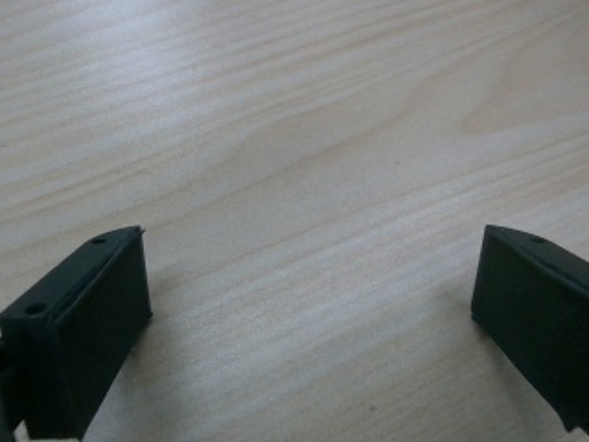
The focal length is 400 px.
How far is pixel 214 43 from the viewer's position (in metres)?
0.146

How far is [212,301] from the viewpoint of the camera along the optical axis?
100 millimetres

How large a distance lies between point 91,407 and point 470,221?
10.2cm

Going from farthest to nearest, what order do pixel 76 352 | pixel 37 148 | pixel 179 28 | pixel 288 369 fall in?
pixel 179 28 > pixel 37 148 > pixel 288 369 > pixel 76 352

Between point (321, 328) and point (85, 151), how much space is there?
8.8 centimetres

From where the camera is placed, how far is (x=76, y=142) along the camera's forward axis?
121 millimetres

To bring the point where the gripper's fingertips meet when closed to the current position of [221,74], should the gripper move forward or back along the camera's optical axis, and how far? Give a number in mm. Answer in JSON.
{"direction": "forward", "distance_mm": 26}

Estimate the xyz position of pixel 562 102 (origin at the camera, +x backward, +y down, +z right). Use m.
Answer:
(-0.139, -0.041, 0.092)

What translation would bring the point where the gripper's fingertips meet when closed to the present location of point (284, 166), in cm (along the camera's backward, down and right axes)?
(-0.8, -2.3, -0.9)

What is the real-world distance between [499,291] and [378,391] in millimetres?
35

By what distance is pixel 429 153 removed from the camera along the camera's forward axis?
12.6 centimetres

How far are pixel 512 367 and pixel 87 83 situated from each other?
0.152 m

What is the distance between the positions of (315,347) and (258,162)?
0.185ft

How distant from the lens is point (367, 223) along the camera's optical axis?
0.369 ft

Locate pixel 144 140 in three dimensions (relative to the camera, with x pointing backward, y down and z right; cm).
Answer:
(-12.3, -2.5, -4.7)

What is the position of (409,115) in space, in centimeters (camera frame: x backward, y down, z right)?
(-13.3, -3.5, 3.8)

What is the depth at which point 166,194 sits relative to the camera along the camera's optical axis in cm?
11.4

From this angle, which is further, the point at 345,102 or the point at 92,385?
the point at 345,102

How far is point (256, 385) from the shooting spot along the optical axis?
91 millimetres

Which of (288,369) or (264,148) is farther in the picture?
(264,148)

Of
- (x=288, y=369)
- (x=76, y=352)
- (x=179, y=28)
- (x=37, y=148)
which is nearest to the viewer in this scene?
(x=76, y=352)

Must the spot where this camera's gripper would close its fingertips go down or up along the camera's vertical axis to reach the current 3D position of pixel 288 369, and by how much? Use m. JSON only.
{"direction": "down", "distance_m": 0.028}

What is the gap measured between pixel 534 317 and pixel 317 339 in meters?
0.046

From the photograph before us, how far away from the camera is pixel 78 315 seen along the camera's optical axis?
6.1cm

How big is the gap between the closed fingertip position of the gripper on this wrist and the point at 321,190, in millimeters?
16

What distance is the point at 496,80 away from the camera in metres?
0.143
